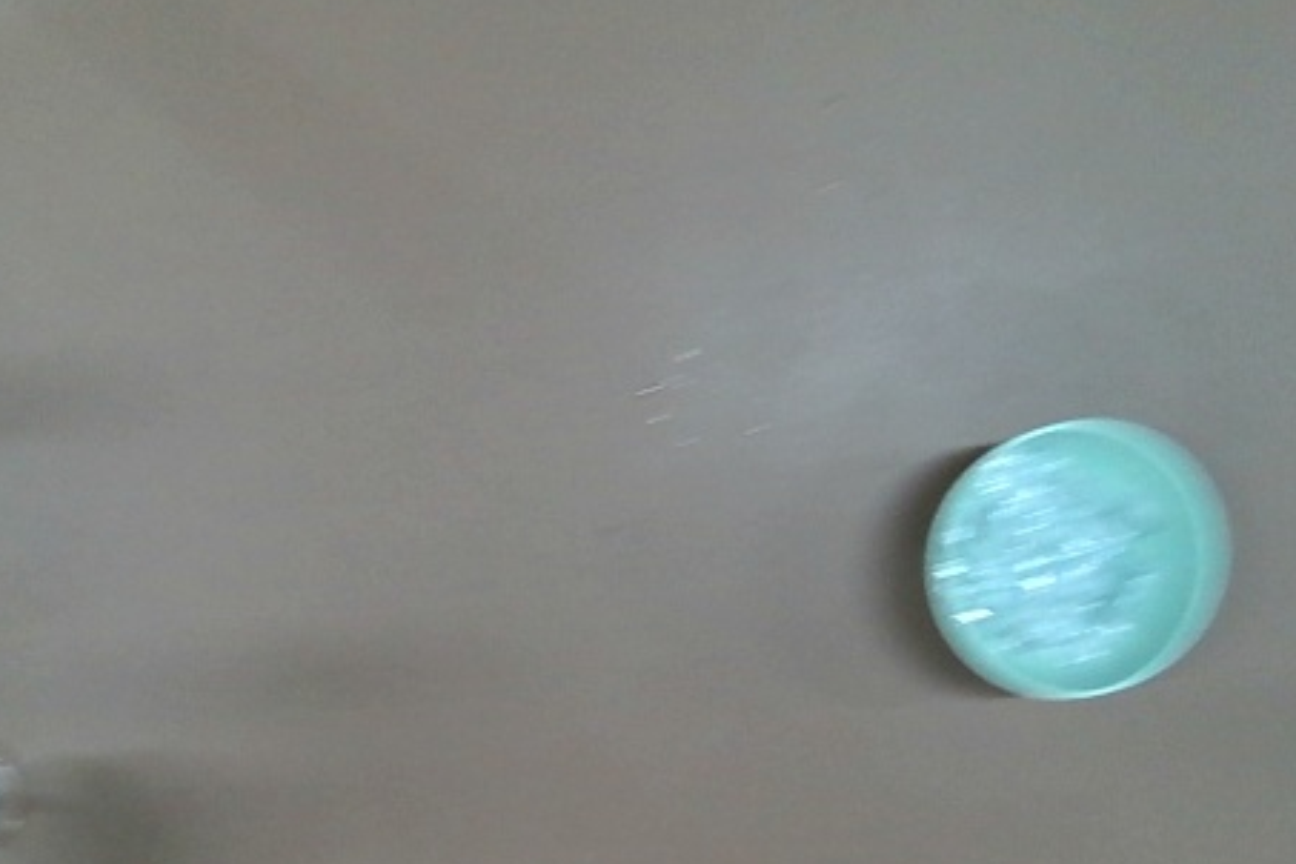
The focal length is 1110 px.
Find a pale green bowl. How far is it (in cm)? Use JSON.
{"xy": [1080, 542], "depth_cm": 56.2}
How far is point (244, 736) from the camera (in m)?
0.618
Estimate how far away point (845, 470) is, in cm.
58.8
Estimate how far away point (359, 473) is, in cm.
60.1
